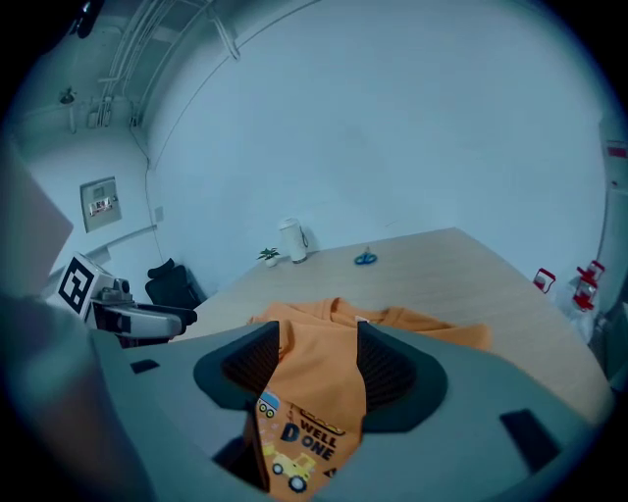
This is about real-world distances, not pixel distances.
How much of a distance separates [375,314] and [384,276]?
14.2cm

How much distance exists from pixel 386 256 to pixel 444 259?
175mm

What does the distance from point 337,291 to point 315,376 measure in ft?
0.701

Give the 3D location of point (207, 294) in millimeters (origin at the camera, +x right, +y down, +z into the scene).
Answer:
(-1217, 495, 1437)

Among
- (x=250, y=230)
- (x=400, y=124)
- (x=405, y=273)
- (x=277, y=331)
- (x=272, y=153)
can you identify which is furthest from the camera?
(x=250, y=230)

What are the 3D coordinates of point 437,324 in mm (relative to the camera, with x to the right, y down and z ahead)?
(174, 104, 164)

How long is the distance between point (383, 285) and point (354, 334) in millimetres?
154

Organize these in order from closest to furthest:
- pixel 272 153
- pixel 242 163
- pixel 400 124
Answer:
pixel 400 124, pixel 272 153, pixel 242 163

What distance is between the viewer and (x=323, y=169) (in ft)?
1.856

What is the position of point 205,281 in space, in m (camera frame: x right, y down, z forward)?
(-1.142, 0.322, 1.334)

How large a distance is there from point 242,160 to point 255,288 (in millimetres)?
664

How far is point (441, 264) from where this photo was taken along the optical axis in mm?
307

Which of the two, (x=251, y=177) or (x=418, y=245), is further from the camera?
(x=251, y=177)

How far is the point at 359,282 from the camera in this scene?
364 millimetres

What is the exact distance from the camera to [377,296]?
0.294m

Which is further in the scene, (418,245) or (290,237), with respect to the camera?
(290,237)

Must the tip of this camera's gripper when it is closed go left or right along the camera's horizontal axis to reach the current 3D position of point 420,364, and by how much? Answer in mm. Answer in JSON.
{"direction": "right", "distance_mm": 50}

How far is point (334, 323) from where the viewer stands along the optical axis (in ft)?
0.811

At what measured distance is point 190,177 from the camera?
0.876 meters

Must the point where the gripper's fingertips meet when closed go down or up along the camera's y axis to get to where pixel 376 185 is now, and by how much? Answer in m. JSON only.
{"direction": "up", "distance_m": 0.304}

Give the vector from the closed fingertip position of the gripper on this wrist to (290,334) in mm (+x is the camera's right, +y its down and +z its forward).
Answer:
(-36, 97, 137)

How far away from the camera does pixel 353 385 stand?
0.462ft

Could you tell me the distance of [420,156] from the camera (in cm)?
41.9

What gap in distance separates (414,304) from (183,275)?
195.5cm

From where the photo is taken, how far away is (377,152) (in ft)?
1.546

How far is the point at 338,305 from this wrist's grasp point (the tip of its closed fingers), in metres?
0.201

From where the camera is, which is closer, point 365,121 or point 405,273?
point 405,273
